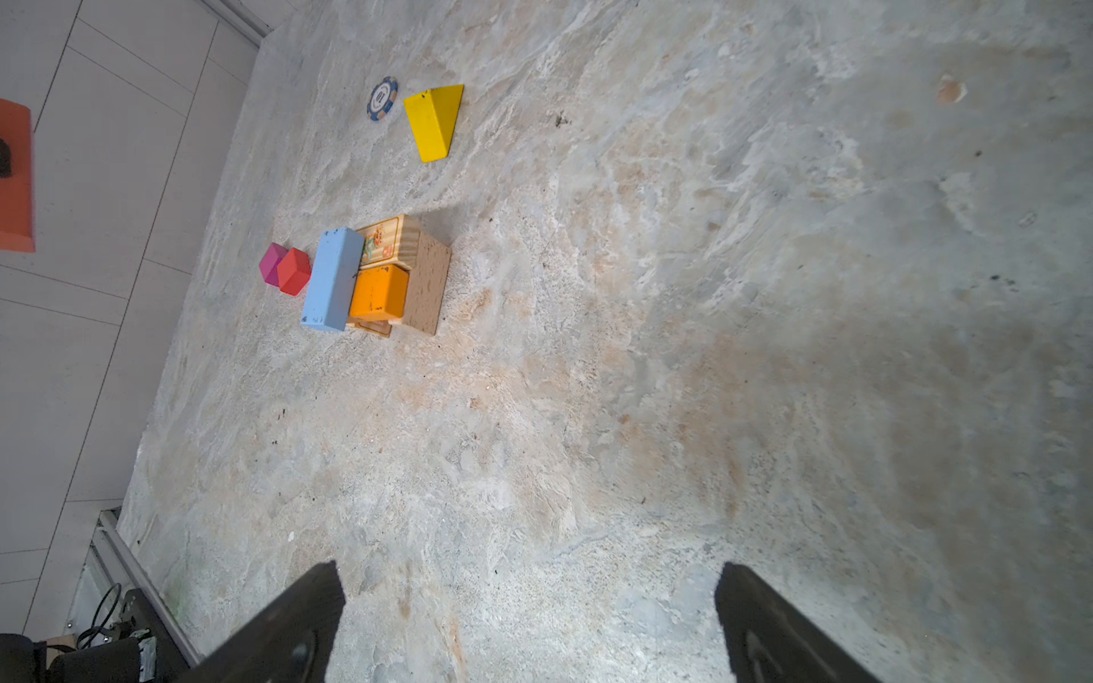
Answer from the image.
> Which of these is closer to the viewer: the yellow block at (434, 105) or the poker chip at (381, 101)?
yellow block
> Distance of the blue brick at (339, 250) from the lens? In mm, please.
239
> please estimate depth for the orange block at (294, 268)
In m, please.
0.363
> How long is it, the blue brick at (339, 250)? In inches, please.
2.4
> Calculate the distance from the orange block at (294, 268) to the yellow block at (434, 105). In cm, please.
19.6
